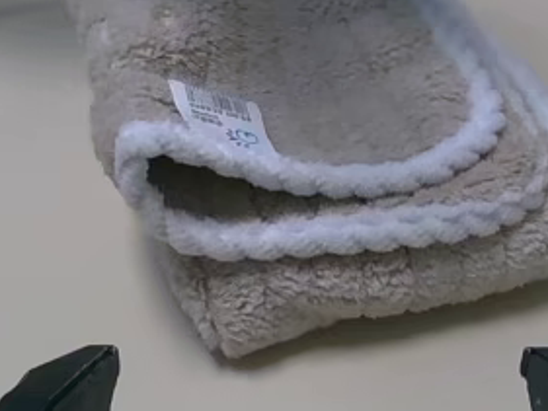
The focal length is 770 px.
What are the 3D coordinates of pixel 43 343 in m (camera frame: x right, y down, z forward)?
(-0.058, 0.035, 0.188)

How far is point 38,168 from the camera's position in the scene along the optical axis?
0.250 metres

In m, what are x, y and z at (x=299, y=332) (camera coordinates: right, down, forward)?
(0.006, 0.033, 0.194)

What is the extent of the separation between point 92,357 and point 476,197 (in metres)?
0.121

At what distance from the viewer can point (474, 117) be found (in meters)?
0.217

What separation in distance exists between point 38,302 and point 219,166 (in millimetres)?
62

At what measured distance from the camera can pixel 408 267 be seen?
0.196 metres

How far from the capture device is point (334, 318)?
19.7cm

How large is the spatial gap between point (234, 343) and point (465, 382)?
58mm

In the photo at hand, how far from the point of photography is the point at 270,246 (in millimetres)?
187

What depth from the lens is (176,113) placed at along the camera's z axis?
194 mm

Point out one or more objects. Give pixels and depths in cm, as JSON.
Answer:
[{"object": "towel", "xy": [346, 135], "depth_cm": 21.1}]

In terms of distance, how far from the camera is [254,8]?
23.9 cm

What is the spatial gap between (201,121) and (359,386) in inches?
3.02

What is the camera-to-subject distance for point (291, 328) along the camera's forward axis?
0.192m

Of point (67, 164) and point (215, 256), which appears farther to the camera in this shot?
point (67, 164)
